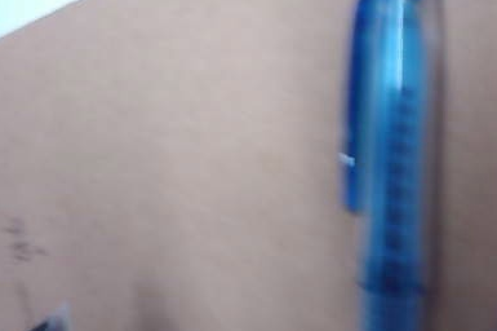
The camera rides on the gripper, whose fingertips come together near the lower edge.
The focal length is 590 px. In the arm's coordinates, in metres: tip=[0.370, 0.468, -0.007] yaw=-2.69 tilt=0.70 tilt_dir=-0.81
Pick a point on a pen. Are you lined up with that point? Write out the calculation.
Pen: pixel (395, 180)
Where the gripper would land if it went straight down: (324, 290)
Error right in the image ≈ 0.016 m
Error up in the image ≈ 0.023 m
Image right, in the arm's axes = (cos(yaw), sin(yaw)) = (cos(-2.69), sin(-2.69)) = (-0.900, -0.436)
Image up, in the arm's axes = (-sin(yaw), cos(yaw)) = (0.436, -0.900)
Move = error right × image right + error up × image up = 0.016 × (-0.900, -0.436) + 0.023 × (0.436, -0.900) = (-0.004, -0.028) m
Target = tip + move = (0.370, 0.468) + (-0.004, -0.028) = (0.366, 0.440) m
Length of the move = √((-0.004)² + (-0.028)²) = 0.028 m
Lined up (within 0.02 m)? 0.028 ≥ 0.02, so no
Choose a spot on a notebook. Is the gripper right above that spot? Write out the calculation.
Notebook: pixel (171, 180)
Where the gripper would land if it went straight down: (324, 290)
Error right in the image ≈ -0.037 m
Error up in the image ≈ 0.021 m
Image right, in the arm's axes = (cos(yaw), sin(yaw)) = (cos(-2.69), sin(-2.69)) = (-0.900, -0.436)
Image up, in the arm's axes = (-sin(yaw), cos(yaw)) = (0.436, -0.900)
Move = error right × image right + error up × image up = -0.037 × (-0.900, -0.436) + 0.021 × (0.436, -0.900) = (0.042, -0.003) m
Target = tip + move = (0.370, 0.468) + (0.042, -0.003) = (0.412, 0.465) m
Length of the move = √(0.042² + (-0.003)²) = 0.042 m
Lined up (within 0.02 m)? 0.042 ≥ 0.02, so no
